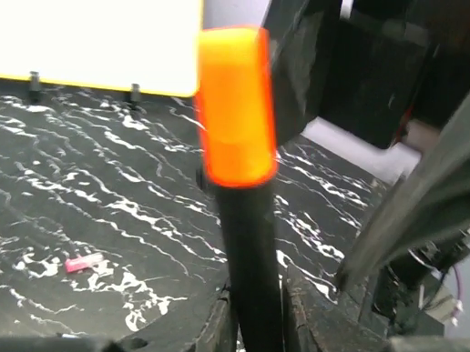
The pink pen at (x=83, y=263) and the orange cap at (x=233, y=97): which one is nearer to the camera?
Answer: It looks like the orange cap is nearer.
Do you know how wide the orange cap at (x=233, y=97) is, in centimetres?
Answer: 1.6 centimetres wide.
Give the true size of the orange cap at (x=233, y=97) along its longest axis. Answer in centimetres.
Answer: It's 3.2 centimetres long.
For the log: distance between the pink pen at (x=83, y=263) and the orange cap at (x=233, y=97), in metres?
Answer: Just about 0.419 metres.
